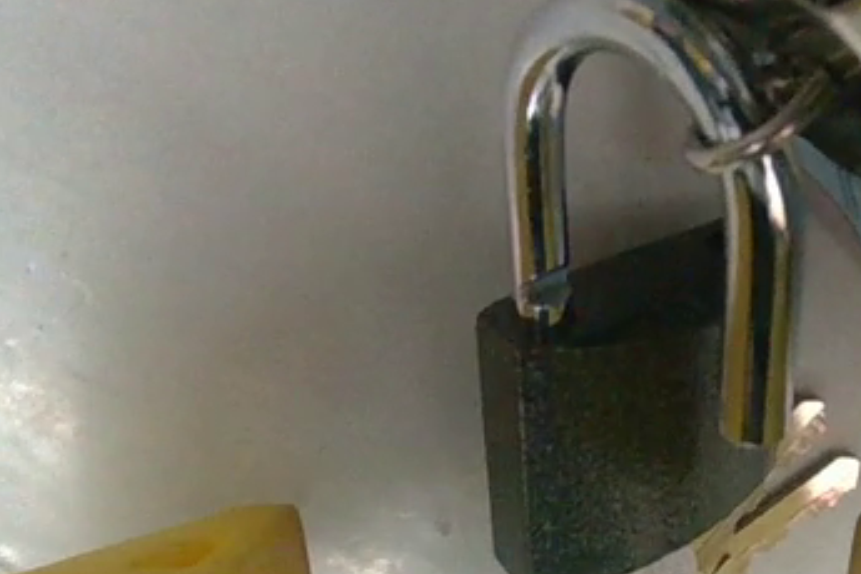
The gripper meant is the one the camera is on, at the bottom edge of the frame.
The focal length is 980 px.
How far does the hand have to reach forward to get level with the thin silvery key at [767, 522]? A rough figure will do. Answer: 16 mm
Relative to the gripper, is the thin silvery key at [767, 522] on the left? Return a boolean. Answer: false
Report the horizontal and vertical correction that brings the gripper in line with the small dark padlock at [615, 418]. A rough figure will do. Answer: right 3 mm, up 15 mm
